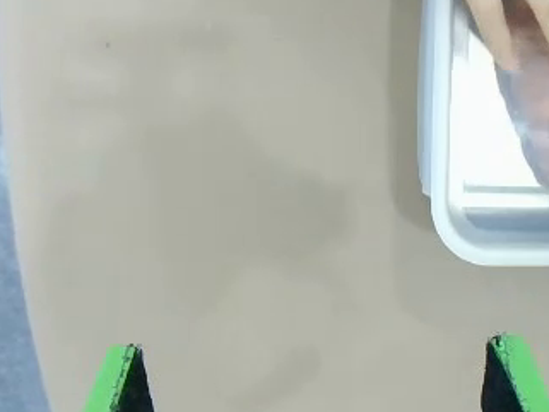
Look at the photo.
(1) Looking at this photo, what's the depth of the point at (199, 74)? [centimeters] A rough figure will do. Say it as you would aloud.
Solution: thirty-five centimetres
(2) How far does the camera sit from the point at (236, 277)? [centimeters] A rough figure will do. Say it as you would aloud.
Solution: thirty-seven centimetres
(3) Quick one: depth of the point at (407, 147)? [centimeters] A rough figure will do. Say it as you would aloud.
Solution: thirty-five centimetres
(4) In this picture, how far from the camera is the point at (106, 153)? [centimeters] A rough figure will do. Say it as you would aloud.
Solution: thirty-six centimetres
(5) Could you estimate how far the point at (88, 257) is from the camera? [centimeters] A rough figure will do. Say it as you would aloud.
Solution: thirty-eight centimetres
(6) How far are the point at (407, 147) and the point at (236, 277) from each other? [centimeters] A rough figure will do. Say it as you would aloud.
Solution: thirteen centimetres
